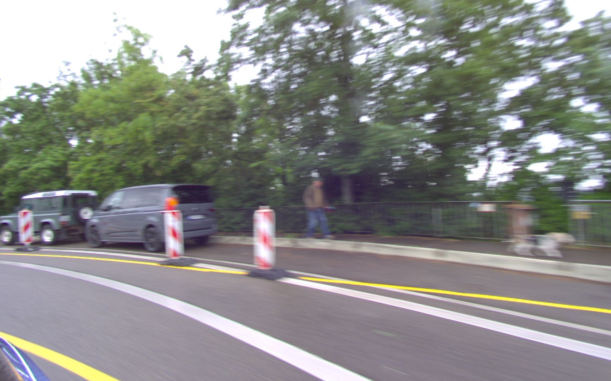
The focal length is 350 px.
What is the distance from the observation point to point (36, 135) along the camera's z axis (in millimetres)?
18444

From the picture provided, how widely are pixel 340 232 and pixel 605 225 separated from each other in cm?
674

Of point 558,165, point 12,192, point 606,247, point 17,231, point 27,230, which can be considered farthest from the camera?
point 12,192

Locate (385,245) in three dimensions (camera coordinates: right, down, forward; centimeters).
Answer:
(202, 134, 878)

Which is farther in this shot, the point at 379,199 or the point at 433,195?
the point at 379,199

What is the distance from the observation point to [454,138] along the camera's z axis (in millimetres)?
9008

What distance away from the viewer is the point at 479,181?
376 inches

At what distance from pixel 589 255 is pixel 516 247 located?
1.34m

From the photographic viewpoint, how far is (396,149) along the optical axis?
7.60m

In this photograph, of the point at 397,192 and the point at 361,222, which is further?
the point at 361,222

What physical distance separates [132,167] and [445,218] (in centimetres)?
1280

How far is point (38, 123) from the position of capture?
18927mm

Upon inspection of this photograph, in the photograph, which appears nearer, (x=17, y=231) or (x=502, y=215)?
(x=502, y=215)

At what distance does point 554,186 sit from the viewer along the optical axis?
9013 millimetres

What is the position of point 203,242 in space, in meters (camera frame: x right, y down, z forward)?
(-3.20, 1.60, 10.90)

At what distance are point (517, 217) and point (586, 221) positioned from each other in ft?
4.75

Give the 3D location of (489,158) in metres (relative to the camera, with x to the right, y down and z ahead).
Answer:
(6.27, -1.07, 11.94)

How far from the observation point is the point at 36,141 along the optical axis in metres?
19.5

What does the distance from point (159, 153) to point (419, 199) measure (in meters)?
10.6

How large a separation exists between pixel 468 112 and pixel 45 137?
22.1 m

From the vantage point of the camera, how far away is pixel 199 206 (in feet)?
33.4

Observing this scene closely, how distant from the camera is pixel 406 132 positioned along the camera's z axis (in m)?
7.73

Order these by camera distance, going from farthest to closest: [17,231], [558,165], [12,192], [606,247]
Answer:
1. [12,192]
2. [17,231]
3. [558,165]
4. [606,247]
